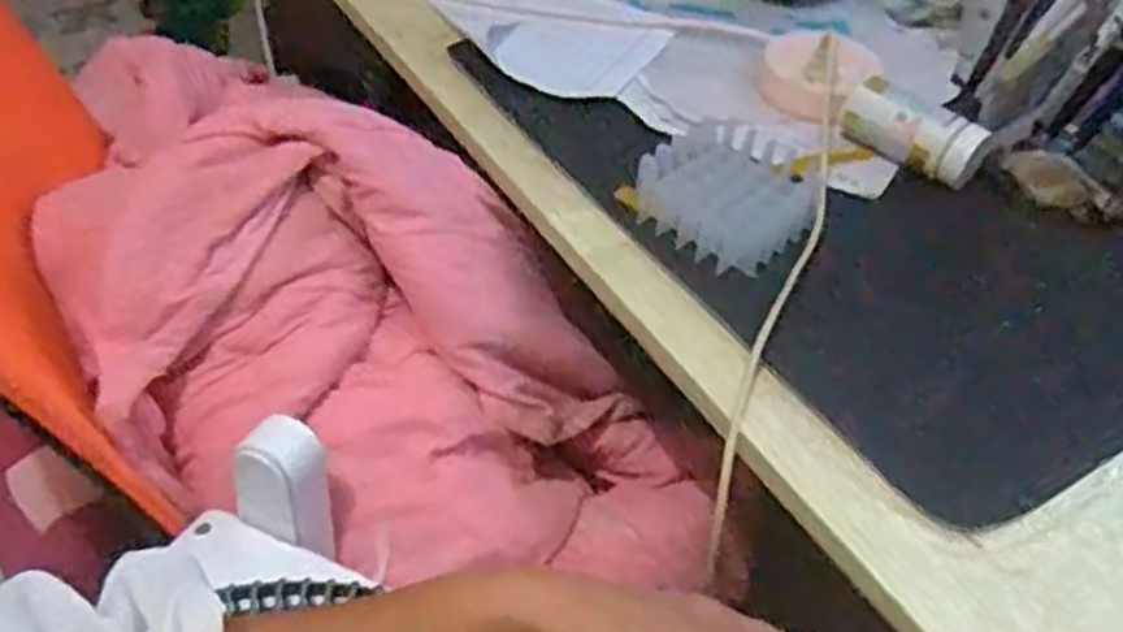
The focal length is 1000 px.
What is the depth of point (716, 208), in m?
0.687
